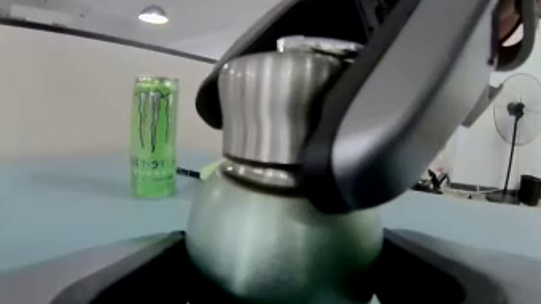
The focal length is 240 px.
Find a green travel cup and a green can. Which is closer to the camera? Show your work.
Green travel cup: pixel (280, 295), depth ≈ 7.0 cm
Green can: pixel (155, 136), depth ≈ 25.4 cm
Compare the depths: 7.0 < 25.4
Closer to the camera: green travel cup
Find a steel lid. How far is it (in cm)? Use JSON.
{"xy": [269, 109], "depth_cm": 7.7}
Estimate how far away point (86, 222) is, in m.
0.184
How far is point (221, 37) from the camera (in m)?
4.632
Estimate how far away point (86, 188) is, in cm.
25.5
